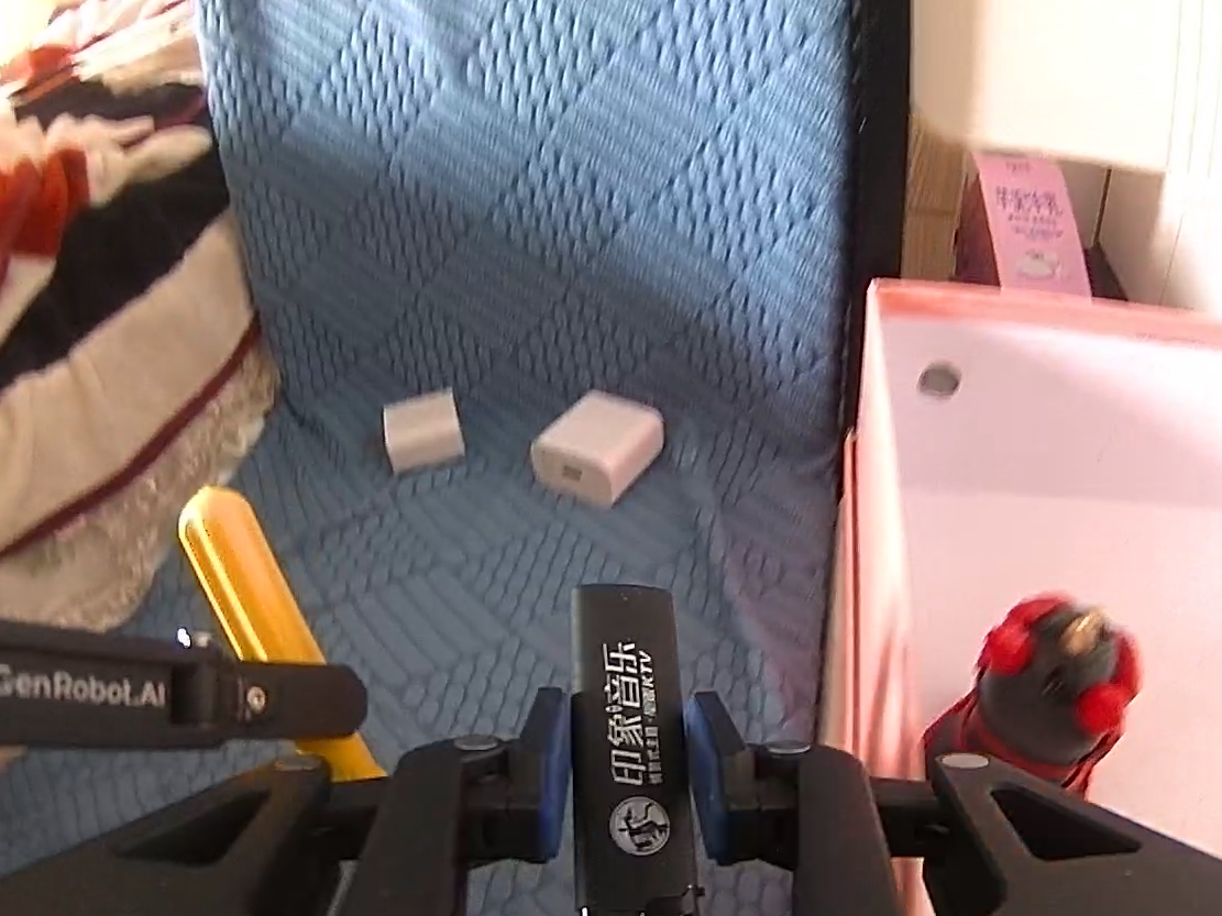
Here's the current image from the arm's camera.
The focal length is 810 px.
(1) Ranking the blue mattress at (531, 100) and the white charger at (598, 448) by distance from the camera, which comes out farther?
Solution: The white charger
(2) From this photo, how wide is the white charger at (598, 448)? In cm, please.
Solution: Approximately 6.1 centimetres
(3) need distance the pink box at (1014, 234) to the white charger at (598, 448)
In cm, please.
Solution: Approximately 93.7 centimetres
